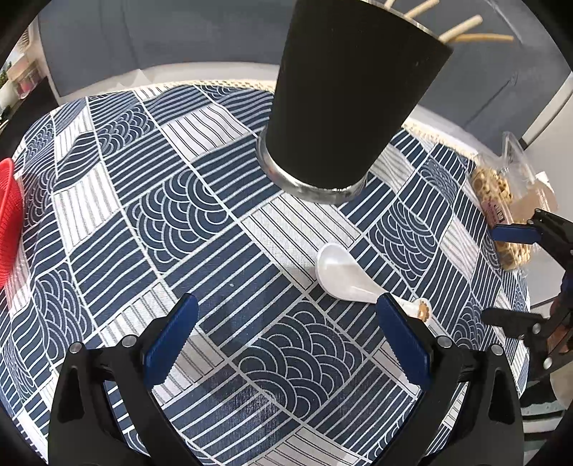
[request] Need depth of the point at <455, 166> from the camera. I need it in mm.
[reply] The depth is 293 mm.
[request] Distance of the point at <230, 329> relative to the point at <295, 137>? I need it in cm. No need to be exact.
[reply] It comes to 15 cm.
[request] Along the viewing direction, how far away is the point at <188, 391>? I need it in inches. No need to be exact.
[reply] The depth is 5 in.
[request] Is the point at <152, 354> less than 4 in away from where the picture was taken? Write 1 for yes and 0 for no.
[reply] 1
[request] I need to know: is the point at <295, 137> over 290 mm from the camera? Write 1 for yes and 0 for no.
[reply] 0
